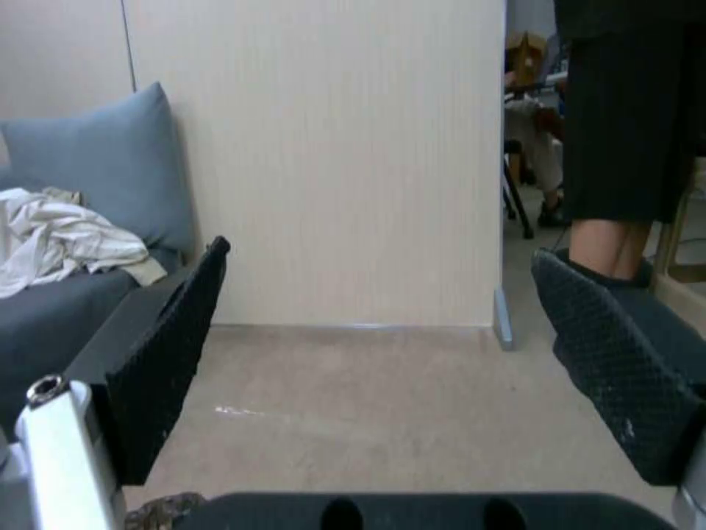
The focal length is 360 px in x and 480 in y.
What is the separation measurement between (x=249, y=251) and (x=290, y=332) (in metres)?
0.27

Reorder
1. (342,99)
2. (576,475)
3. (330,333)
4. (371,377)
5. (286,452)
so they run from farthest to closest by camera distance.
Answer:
(330,333) > (342,99) > (371,377) > (286,452) > (576,475)

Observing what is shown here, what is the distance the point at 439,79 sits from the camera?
108.1 centimetres

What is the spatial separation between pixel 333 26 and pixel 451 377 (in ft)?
2.83

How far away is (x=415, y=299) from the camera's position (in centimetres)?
123.8

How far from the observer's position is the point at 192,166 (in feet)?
4.24

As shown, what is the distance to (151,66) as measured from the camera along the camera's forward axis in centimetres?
124.5

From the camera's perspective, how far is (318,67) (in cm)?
113.9

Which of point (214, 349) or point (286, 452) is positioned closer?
point (286, 452)

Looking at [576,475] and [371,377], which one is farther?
[371,377]

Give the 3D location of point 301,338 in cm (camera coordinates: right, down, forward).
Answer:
(-18.9, 19.3, 126.8)

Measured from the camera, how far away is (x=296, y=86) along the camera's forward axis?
1.17m

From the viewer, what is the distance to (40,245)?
3.409 feet

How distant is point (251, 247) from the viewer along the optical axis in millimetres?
1316

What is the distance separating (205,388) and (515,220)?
201.8 centimetres

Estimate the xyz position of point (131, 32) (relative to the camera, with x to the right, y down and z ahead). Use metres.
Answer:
(-0.776, -0.609, 1.234)

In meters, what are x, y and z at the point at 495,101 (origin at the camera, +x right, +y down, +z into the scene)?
(0.417, -0.367, 1.066)

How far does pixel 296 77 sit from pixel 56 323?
836 millimetres

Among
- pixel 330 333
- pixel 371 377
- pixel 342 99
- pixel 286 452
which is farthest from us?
pixel 330 333

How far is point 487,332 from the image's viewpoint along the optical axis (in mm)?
1196

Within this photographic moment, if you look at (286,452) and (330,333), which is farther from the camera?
(330,333)

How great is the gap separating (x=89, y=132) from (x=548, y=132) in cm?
205.7

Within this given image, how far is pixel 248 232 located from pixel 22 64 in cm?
100.2
